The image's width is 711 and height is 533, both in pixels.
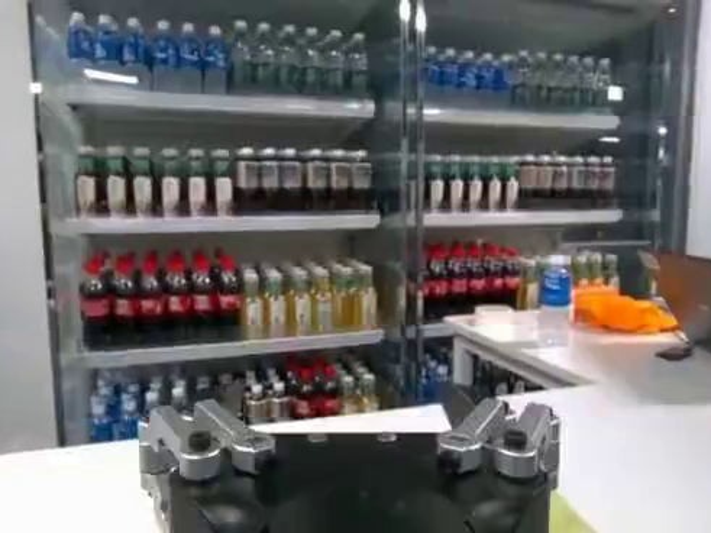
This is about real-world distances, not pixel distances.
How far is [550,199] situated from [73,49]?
1599 millimetres

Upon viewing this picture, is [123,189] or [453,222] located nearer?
[123,189]

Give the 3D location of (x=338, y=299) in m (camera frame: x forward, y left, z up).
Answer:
(1.468, 0.056, -0.100)

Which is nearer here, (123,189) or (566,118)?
(123,189)

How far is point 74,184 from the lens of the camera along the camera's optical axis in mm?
1225

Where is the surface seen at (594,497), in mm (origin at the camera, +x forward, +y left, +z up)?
(523, -252, -245)

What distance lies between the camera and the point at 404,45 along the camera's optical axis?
135.3cm

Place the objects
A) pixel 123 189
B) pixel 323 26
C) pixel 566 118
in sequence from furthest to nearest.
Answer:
1. pixel 566 118
2. pixel 323 26
3. pixel 123 189

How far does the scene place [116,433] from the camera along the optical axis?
4.077 feet

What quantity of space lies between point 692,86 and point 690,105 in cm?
9.5

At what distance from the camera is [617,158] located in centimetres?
186.3

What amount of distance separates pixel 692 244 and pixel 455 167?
6.200 feet

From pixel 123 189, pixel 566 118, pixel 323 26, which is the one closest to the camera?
pixel 123 189

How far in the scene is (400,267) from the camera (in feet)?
4.60

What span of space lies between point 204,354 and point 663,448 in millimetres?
1043

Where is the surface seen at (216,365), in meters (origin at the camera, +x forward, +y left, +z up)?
(1.529, 0.456, -0.325)

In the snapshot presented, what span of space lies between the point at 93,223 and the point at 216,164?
14.62 inches

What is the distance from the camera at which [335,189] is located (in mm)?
1474

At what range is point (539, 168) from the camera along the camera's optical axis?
1.73 meters

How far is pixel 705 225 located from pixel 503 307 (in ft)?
6.79

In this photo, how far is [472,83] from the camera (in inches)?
64.68

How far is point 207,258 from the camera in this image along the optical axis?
1.48m

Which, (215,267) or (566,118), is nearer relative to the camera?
(215,267)
